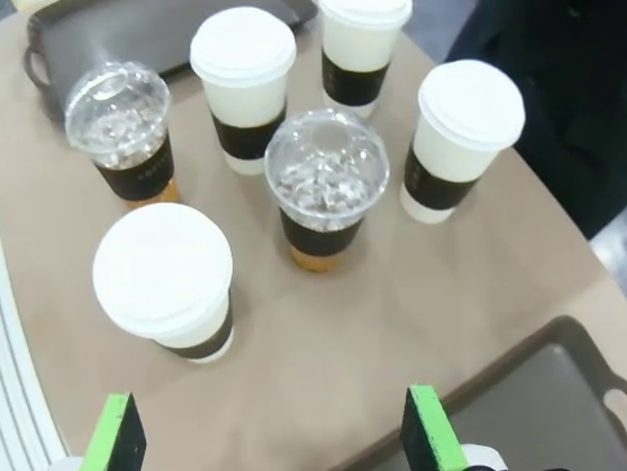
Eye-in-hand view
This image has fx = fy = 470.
Between the cups @ (164, 276) and the surface at (587, 448), the one more in the foreground is the cups @ (164, 276).
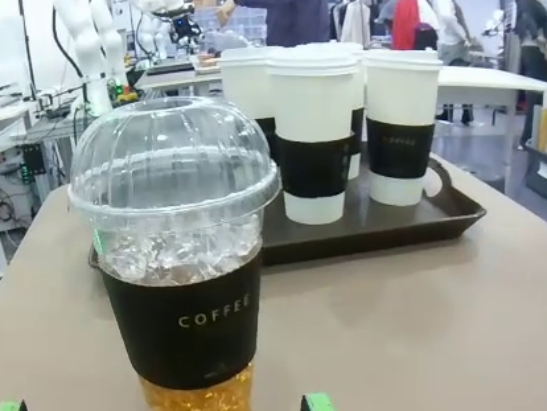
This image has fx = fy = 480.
Between the surface at (375, 183) and the surface at (102, 254), the one more in the foreground is the surface at (102, 254).
